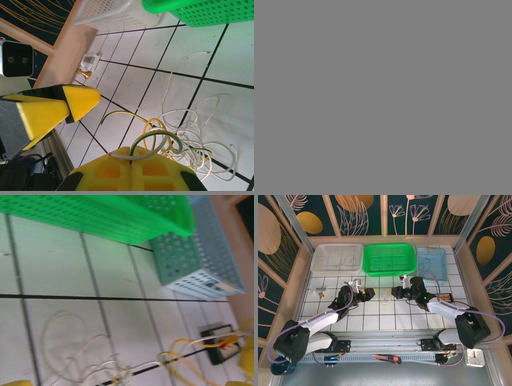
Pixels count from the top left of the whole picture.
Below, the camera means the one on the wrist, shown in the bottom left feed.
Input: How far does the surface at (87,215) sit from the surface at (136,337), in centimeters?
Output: 16.5 centimeters.
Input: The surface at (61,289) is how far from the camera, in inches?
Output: 10.5 inches.
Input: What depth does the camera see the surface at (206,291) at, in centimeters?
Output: 49.2 centimeters.
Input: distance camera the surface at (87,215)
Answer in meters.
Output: 0.277 meters.
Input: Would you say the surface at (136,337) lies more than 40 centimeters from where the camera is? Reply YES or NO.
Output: NO.
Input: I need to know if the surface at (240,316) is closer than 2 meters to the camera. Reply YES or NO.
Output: YES.
